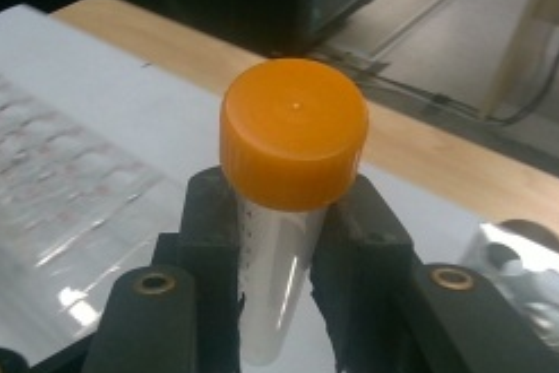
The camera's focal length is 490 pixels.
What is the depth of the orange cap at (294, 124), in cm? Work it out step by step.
Real size ≈ 2.0 cm
Edges: (294, 59), (294, 209)
Size in the image = 209 - 59 = 150 px
Distance from the camera = focal length · real size / size in the image = 490 · 2.0 / 150 = 6.5 cm
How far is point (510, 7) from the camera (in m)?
2.098
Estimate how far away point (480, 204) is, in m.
0.370
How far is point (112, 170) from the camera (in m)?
0.261
